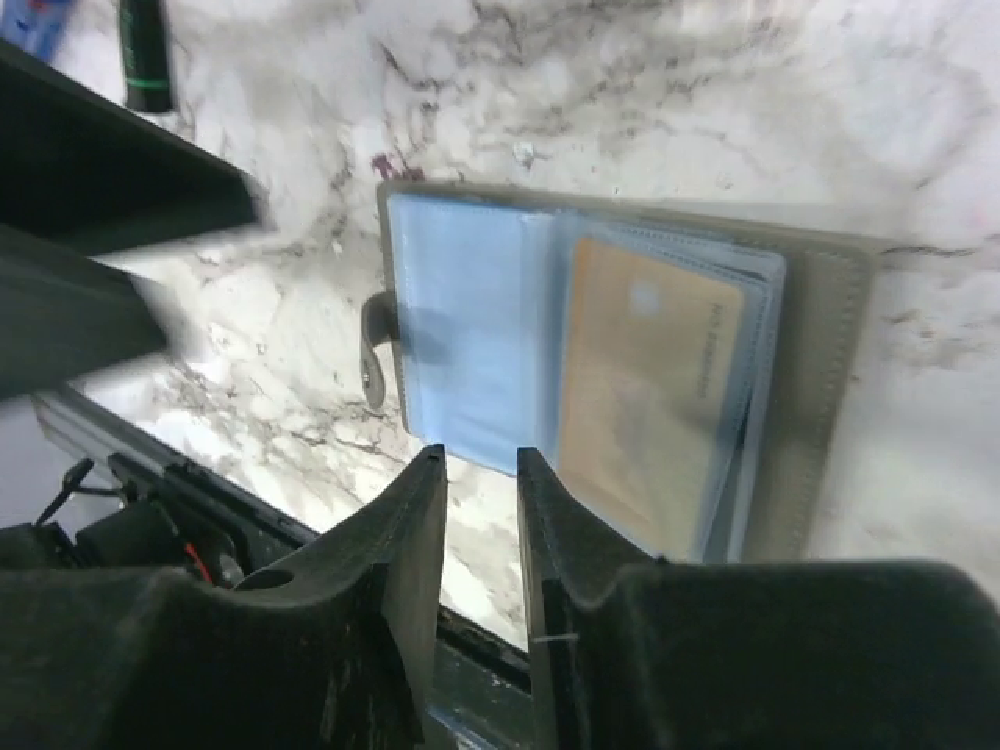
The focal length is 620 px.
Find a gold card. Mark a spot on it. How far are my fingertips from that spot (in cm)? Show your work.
Where the fingertips would meet: at (480, 460), depth ≈ 14.9 cm
Gold card: at (653, 327), depth ≈ 16.6 cm
Forward = object depth - fingertip depth = 16.6 - 14.9 = 1.7 cm
Right of the fingertips ≈ 4.6 cm
Down from the fingertips ≈ -3.4 cm
Distance = √(forward² + right² + down²) = √(1.7² + 4.6² + (-3.4)²) = 6.0 cm
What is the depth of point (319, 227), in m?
0.25
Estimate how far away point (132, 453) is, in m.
0.51
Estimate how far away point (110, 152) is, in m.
0.15
